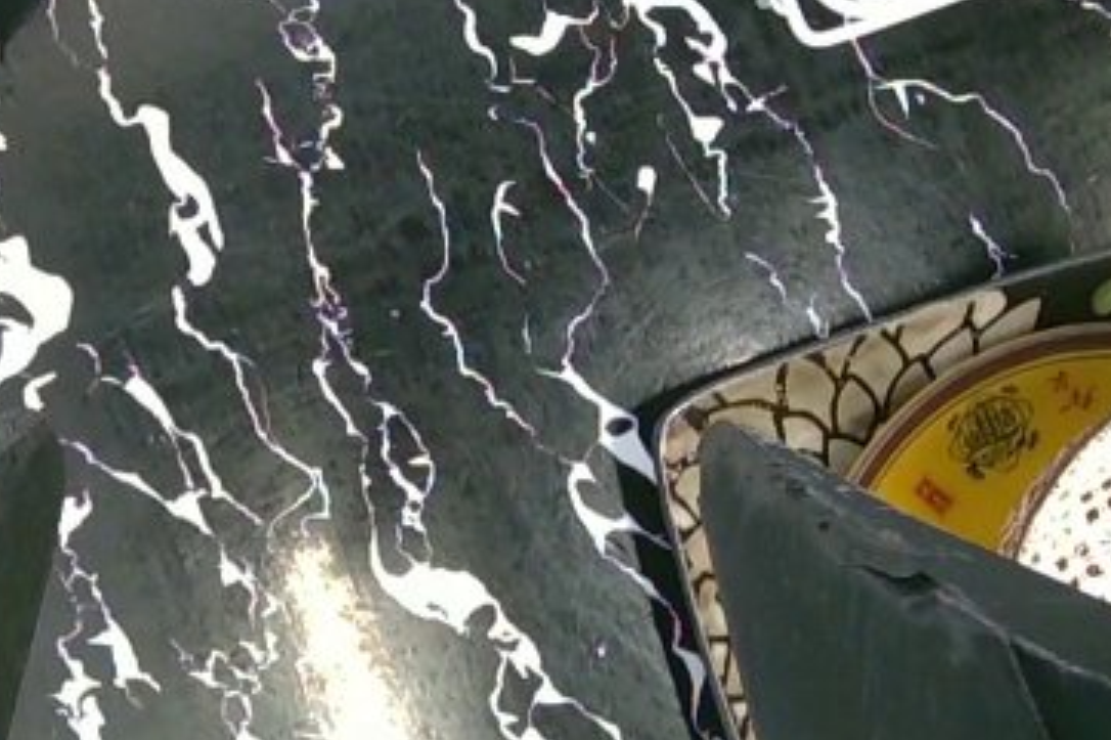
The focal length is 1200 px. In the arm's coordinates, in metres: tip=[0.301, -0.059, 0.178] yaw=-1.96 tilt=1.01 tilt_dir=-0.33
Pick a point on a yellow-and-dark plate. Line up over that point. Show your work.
Yellow-and-dark plate: at (980, 434)
Going straight down, the gripper lands at: (450, 452)
Error right in the picture ≈ 0.129 m
Error up in the picture ≈ 0.005 m
Picture right, in the arm's axes = (cos(yaw), sin(yaw)) = (cos(-1.96), sin(-1.96)) = (-0.379, -0.925)
Picture up, in the arm's axes = (-sin(yaw), cos(yaw)) = (0.925, -0.379)
Move = error right * picture right + error up * picture up = 0.129 * (-0.379, -0.925) + 0.005 * (0.925, -0.379) = (-0.044, -0.121) m
Target = tip + move = (0.301, -0.059) + (-0.044, -0.121) = (0.257, -0.180) m
Length of the move = sqrt((-0.044)^2 + (-0.121)^2) = 0.129 m
Lined up already (within 0.02 m)? 0.129 >= 0.02, so no
